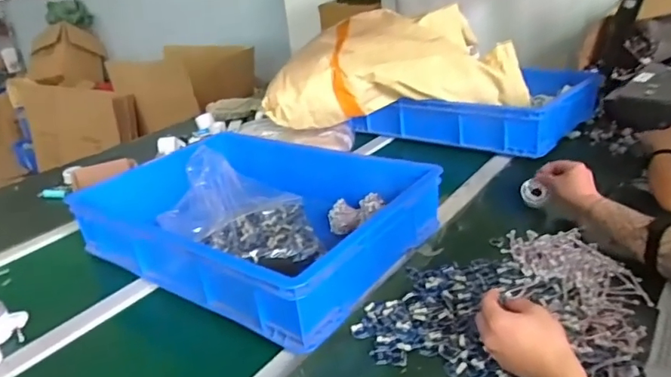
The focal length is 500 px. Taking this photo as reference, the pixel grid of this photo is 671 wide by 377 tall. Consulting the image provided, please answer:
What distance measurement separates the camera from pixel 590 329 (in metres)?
0.651

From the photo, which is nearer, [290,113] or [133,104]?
[290,113]

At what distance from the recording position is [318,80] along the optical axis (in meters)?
1.264

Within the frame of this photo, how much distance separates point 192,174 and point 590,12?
50.89 inches

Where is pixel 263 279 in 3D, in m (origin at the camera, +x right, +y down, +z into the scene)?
(-0.095, 0.119, 0.659)

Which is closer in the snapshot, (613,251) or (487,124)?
(613,251)

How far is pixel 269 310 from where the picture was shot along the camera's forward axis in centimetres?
67.7

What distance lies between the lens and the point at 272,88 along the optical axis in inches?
50.18

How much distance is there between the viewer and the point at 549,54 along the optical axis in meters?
1.731

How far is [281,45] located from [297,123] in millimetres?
1441

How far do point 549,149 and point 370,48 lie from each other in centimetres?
48.9

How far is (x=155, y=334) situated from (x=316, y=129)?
751 millimetres

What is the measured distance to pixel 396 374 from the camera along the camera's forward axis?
63.8 cm

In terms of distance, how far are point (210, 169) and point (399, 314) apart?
483 millimetres

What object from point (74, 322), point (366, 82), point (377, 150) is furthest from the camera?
point (377, 150)

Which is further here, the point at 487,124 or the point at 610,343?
the point at 487,124

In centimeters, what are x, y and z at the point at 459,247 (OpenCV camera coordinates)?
(21.6, 10.3, 87.7)

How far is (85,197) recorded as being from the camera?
94.3 centimetres

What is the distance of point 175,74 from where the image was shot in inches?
104.36

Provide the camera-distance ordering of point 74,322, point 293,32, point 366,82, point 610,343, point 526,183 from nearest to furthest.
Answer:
point 610,343
point 74,322
point 526,183
point 366,82
point 293,32

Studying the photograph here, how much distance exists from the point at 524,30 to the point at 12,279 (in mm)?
1723

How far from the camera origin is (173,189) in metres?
0.974

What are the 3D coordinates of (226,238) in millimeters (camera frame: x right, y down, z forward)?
(-191, 88, 879)
